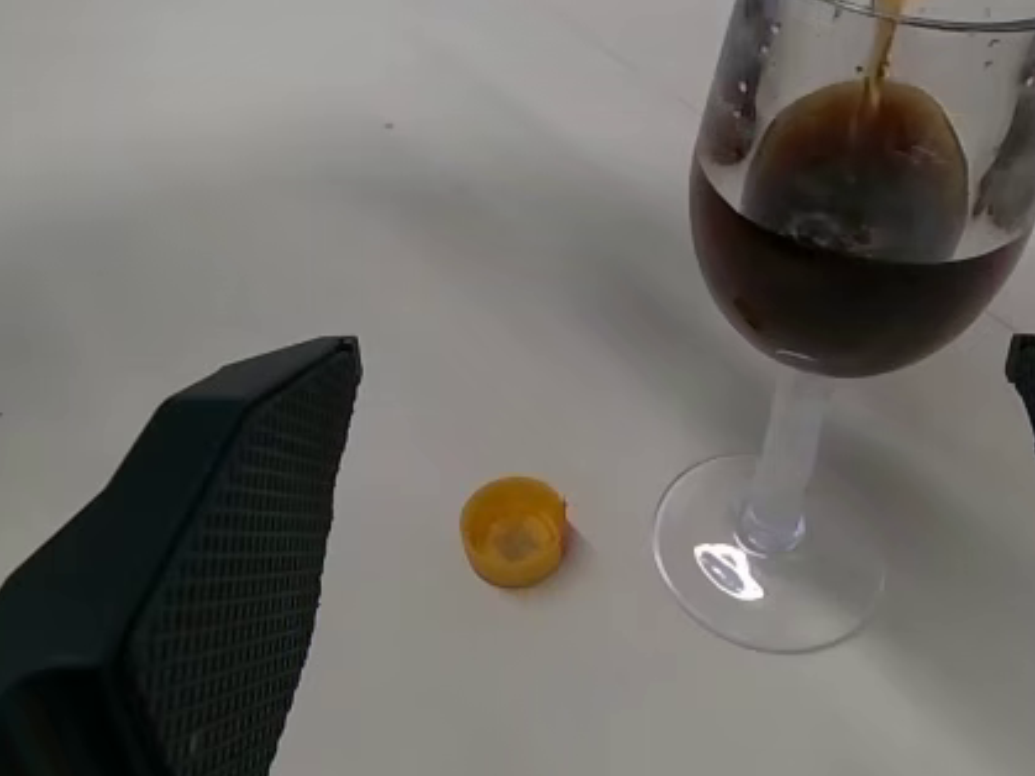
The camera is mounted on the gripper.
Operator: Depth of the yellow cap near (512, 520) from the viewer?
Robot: Roughly 29.3 centimetres
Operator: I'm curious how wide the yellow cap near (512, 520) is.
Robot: Roughly 3.0 centimetres
